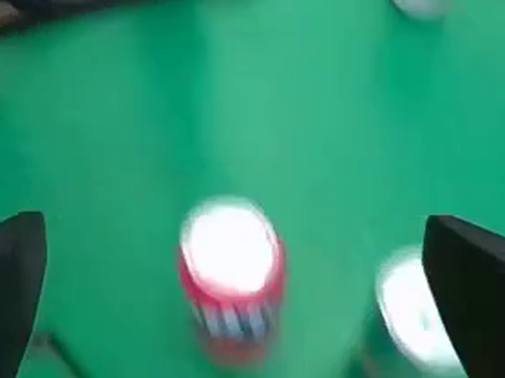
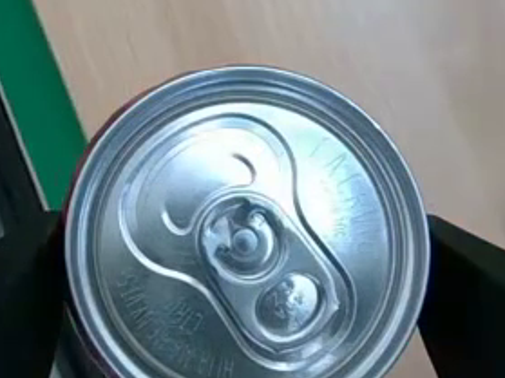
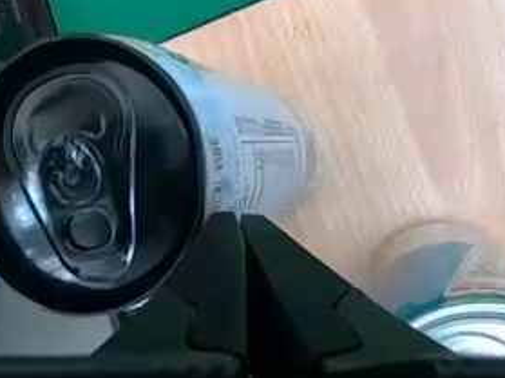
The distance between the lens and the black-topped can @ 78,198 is 121 mm.
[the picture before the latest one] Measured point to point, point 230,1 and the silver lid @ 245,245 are 142 mm apart.
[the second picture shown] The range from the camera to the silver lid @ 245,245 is 89 mm.
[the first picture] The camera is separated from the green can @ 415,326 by 306 mm.
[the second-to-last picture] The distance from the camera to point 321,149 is 93 mm.
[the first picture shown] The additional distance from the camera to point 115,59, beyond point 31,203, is 101 mm.
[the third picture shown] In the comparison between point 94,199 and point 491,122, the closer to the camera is point 94,199.
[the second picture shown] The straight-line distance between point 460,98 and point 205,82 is 142 mm.
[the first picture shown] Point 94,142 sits 536 mm from the camera.
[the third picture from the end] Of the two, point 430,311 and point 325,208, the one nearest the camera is point 430,311.
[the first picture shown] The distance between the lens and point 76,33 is 619 mm.
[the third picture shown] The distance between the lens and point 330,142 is 251 mm.
